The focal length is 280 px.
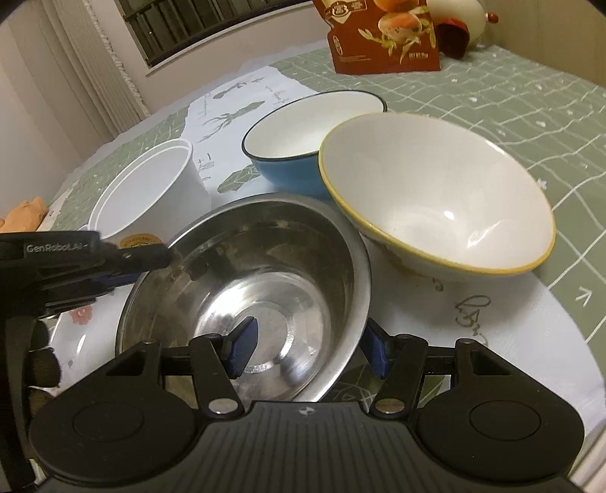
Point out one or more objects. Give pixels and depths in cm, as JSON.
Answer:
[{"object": "white yellow-rimmed bowl", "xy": [436, 190], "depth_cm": 19.6}, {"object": "steel bowl", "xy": [261, 288], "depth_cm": 17.7}]

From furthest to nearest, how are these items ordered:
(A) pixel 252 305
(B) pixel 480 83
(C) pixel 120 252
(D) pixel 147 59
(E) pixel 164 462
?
(D) pixel 147 59
(B) pixel 480 83
(A) pixel 252 305
(C) pixel 120 252
(E) pixel 164 462

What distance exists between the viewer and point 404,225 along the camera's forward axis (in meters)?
0.205

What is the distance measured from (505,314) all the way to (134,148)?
927 millimetres

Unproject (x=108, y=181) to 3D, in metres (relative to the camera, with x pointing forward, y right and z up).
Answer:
(0.594, -0.525, 0.198)

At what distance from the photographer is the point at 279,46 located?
1.668m

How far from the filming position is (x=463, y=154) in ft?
0.586

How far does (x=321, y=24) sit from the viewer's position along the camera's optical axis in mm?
1576

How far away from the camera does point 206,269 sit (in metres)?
0.180

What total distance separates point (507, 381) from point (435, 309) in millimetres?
105

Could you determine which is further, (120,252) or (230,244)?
(230,244)

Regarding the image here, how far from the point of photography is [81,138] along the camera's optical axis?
4.610 feet

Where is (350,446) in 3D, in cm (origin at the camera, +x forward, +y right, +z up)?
(4.5, 0.8, -3.6)

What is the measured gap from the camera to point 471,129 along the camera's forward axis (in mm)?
261

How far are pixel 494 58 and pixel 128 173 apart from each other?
0.750 meters

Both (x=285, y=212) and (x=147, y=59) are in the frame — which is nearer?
(x=285, y=212)

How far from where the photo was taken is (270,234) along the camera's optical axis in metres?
0.170
